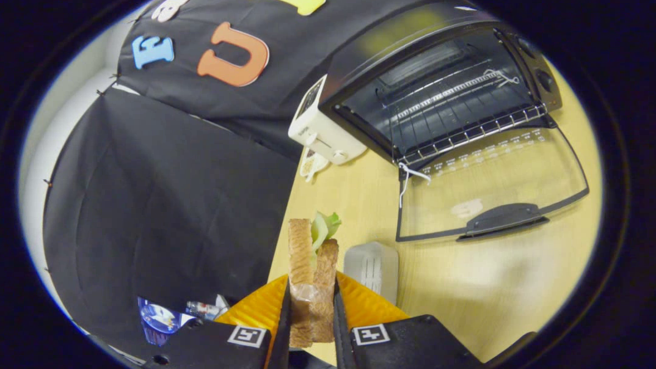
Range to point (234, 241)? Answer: 76 cm
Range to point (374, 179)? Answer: 38 cm
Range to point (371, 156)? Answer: 42 cm
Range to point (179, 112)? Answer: 72 cm
